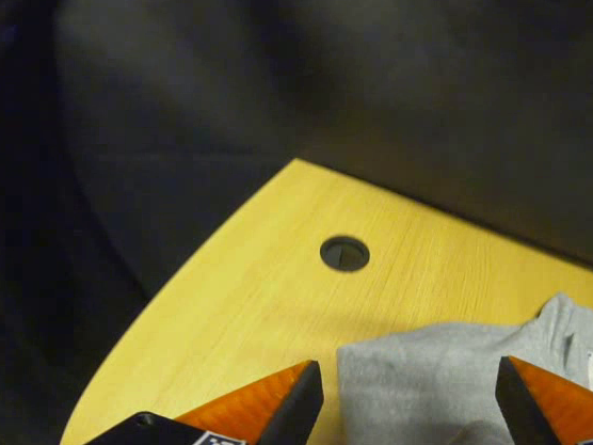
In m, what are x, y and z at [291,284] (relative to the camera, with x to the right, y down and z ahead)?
(-0.007, 0.068, 0.330)

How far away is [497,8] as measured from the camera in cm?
22.0

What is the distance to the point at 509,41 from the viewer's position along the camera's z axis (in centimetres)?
23.7

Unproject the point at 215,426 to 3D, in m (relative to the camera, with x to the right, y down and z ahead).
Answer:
(-0.033, 0.072, 0.091)

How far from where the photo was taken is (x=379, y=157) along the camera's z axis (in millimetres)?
415

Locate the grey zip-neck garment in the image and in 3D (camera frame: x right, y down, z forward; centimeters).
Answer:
(426, 434), at (8.2, 18.5, 19.9)

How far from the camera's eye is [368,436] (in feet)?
0.67

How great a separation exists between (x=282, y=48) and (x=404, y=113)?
6.69 inches

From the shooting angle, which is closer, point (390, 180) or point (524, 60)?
point (524, 60)

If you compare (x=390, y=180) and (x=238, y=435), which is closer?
(x=238, y=435)

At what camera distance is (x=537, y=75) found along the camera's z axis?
0.808 ft

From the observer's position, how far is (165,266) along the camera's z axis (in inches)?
27.45

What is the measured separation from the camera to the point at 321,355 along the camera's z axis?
27.0cm

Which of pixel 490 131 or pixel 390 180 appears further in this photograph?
pixel 390 180

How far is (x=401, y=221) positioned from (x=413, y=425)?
0.27m

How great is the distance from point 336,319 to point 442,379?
4.39 inches

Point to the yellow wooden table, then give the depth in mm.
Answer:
(244, 317), 301 mm

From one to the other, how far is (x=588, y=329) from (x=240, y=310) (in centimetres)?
36.5

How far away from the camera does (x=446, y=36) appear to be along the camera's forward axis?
0.27 metres
